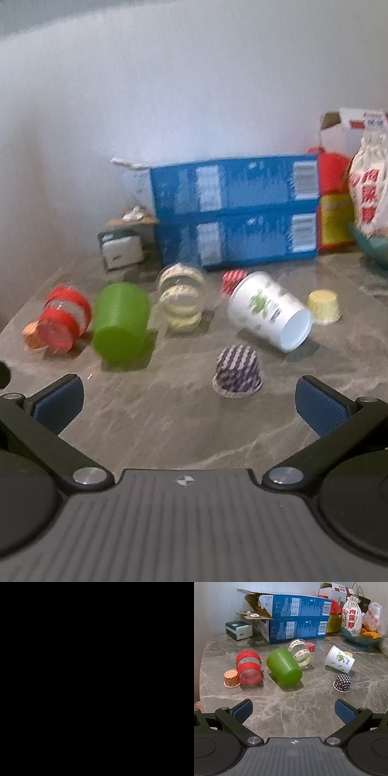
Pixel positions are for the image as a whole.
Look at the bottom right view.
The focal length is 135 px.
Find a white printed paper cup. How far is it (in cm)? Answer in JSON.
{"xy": [339, 661], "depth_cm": 36.6}
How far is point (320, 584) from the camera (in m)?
0.753
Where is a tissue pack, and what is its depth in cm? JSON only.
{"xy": [238, 630], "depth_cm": 52.2}
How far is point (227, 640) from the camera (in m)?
0.541
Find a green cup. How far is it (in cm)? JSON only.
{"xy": [284, 666], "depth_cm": 29.9}
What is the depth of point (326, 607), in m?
0.565
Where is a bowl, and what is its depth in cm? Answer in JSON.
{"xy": [360, 638], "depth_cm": 53.9}
